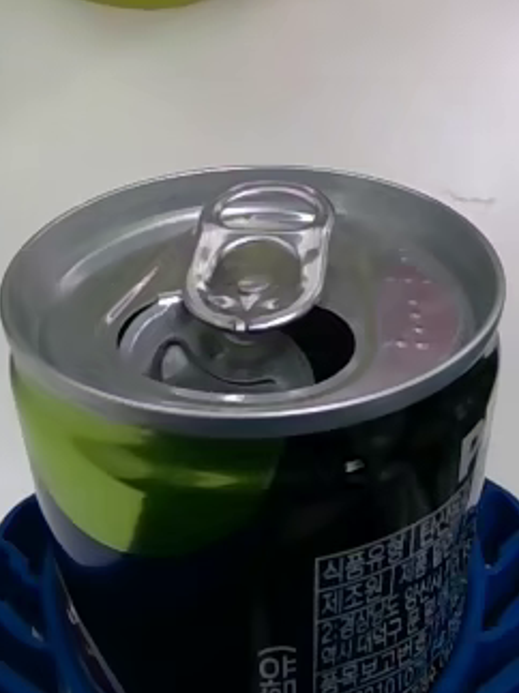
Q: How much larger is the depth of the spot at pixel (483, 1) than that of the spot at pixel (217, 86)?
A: 9.4 cm
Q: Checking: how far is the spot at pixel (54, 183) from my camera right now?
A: 37.9 cm
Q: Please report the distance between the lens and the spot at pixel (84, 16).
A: 42.1 cm
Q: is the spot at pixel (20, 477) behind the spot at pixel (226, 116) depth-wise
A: No
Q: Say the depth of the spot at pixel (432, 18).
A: 50.0 cm
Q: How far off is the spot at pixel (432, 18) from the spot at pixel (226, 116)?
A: 17.0 cm
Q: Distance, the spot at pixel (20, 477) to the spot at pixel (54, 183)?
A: 13.2 cm
